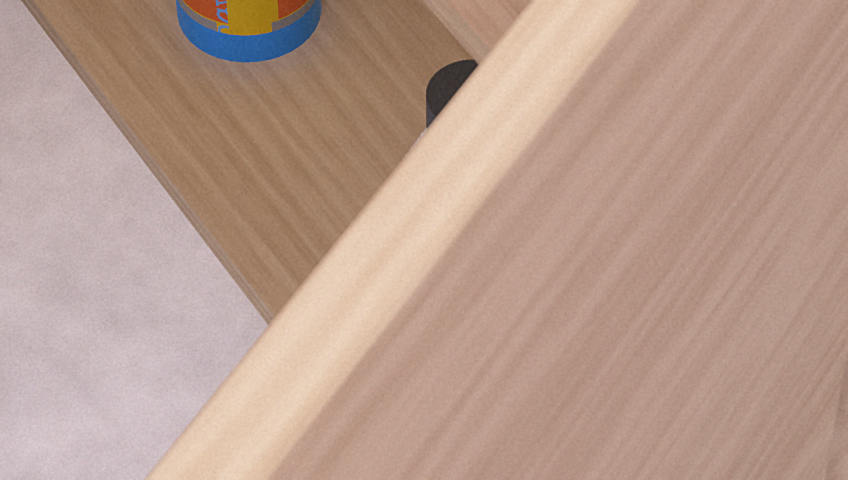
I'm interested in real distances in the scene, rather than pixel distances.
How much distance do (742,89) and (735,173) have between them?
0.024 m

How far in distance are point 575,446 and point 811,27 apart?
90 millimetres

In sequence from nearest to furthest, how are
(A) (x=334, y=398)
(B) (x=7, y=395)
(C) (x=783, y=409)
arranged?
(A) (x=334, y=398) → (C) (x=783, y=409) → (B) (x=7, y=395)

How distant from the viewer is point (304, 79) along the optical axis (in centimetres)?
114.3

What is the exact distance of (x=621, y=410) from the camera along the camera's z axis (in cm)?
54.9

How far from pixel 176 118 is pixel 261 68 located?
0.040 m

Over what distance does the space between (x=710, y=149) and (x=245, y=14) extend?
24.22 inches

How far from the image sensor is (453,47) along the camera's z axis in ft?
3.786

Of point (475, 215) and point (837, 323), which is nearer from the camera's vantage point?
point (475, 215)

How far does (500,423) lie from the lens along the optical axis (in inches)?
19.12

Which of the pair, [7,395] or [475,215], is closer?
[475,215]

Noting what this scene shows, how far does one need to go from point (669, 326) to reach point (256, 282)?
53.8 centimetres

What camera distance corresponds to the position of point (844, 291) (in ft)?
2.217

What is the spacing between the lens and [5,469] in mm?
1043

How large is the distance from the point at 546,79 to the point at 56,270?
670 millimetres

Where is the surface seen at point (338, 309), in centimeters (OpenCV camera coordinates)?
(-1.2, 1.0, 41.9)

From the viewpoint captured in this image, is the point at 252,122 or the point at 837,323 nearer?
the point at 837,323

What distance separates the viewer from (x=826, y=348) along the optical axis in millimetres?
684

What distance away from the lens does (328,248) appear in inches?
42.96

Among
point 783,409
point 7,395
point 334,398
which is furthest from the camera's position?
point 7,395

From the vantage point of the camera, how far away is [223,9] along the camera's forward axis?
1128 millimetres

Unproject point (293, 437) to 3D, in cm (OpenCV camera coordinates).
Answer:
(-1.8, 2.6, 40.6)

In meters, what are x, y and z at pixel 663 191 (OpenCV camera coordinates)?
(0.041, -0.008, 0.513)
